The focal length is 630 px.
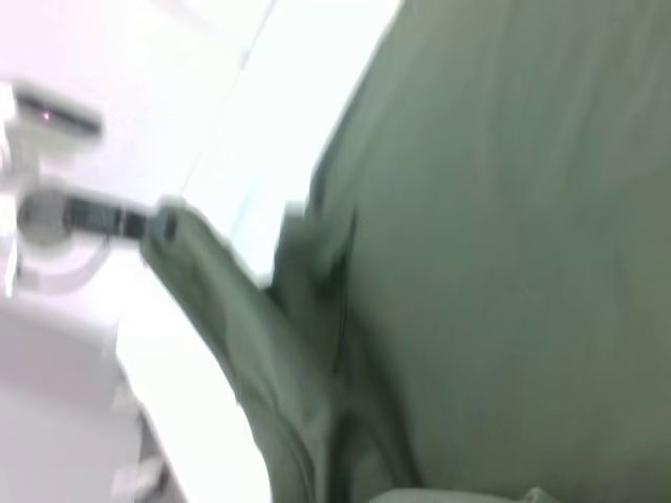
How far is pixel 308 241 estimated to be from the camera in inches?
21.31

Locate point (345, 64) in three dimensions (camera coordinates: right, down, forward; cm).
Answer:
(0.4, -19.5, 65.6)

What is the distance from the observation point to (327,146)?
60.5 centimetres

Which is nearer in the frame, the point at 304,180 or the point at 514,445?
the point at 514,445

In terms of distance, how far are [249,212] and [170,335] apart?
0.17 meters

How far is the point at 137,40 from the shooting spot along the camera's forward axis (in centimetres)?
81.6

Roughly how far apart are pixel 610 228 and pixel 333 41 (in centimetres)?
45.6

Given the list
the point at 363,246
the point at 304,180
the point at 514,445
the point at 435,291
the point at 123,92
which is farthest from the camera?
the point at 123,92

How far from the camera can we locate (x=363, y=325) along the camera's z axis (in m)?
0.45

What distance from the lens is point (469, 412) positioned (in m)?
0.35

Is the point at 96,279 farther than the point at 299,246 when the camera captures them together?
Yes

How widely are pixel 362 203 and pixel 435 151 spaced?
0.256ft

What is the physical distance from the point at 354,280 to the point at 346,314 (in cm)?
2.8

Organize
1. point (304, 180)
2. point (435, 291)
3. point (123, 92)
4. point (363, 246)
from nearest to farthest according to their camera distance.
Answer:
1. point (435, 291)
2. point (363, 246)
3. point (304, 180)
4. point (123, 92)

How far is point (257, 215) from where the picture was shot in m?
0.69

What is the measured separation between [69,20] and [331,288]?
20.49 inches

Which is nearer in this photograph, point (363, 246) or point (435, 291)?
point (435, 291)

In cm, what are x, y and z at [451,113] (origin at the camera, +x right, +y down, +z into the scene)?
(8.2, -10.4, 47.4)

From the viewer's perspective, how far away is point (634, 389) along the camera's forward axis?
11.28 inches

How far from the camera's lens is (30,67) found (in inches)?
30.06

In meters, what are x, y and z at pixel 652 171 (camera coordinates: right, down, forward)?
(0.154, -0.041, 0.319)

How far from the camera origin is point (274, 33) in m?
0.86

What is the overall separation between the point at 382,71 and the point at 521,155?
0.717 feet
